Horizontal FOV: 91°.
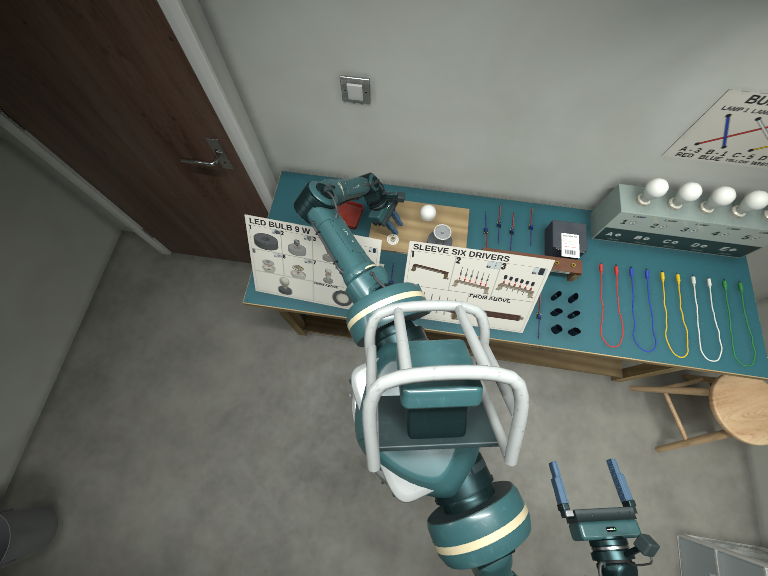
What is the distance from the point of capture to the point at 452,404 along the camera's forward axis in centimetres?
46.8

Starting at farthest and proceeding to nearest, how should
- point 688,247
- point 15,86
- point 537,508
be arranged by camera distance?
point 537,508, point 688,247, point 15,86

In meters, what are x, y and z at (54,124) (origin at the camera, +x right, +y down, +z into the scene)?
(-1.127, -0.559, 1.287)

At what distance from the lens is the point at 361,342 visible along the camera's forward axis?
0.788 metres

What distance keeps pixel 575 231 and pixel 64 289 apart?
2464 millimetres

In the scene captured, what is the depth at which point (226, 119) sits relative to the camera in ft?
3.671

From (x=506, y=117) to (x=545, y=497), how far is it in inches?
68.28

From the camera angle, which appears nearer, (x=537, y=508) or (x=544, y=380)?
(x=537, y=508)

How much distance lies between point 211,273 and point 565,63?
2.019 m

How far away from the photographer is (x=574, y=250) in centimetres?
130.1

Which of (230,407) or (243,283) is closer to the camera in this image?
(230,407)

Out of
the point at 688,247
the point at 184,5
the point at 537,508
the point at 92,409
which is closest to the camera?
the point at 184,5

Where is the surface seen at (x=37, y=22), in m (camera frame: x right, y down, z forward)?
(-0.851, -0.652, 0.924)

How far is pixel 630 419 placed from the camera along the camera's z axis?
1956mm

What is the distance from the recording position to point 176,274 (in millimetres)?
2228

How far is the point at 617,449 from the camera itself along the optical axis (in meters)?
1.905

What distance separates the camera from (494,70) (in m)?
0.977

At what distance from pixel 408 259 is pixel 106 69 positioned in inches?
38.74

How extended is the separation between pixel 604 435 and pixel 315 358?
1555 mm

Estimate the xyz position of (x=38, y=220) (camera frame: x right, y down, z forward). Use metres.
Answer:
(-1.652, -0.323, 1.798)

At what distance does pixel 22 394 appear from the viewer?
1.840m

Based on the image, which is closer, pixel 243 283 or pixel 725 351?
pixel 725 351

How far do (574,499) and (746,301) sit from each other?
3.791 feet
